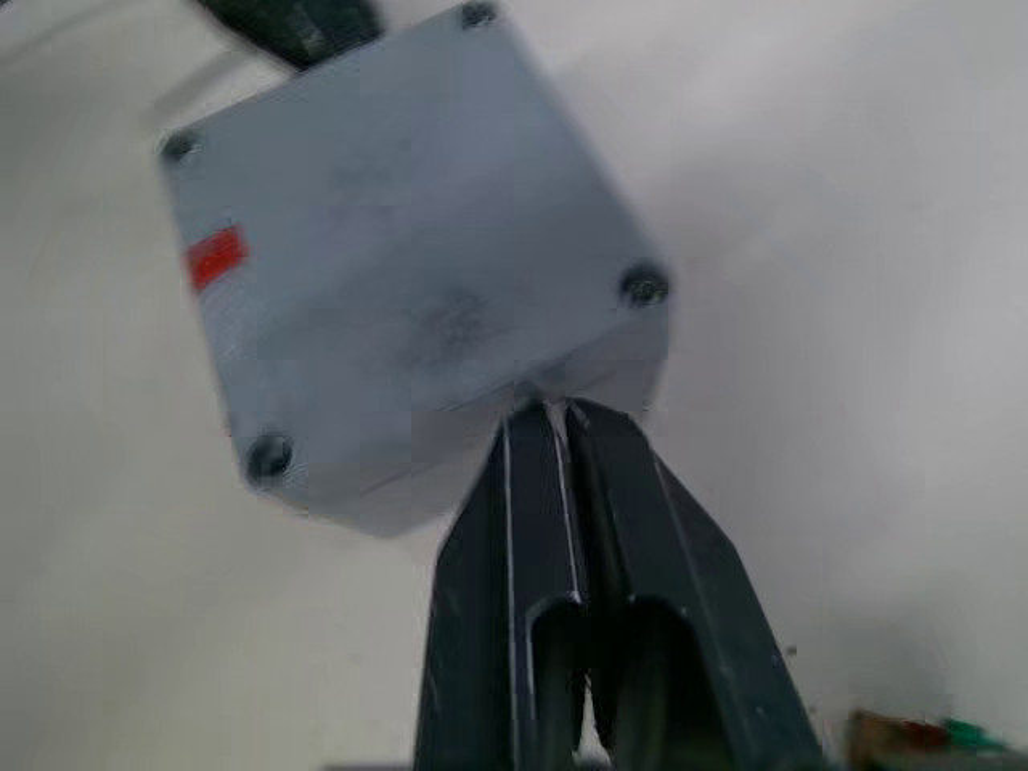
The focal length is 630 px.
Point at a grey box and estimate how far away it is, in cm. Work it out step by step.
Position in the image: (408, 240)
Endpoints: (216, 364), (608, 186)
Size in the image = sqrt((608 - 216)^2 + (364 - 186)^2) = 431 px
Real size: about 6.5 cm
Depth = focal length * real size / size in the image = 630 * 6.5 / 431 = 9.5 cm
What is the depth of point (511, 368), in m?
0.088
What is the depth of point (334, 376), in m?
0.091
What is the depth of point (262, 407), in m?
0.091
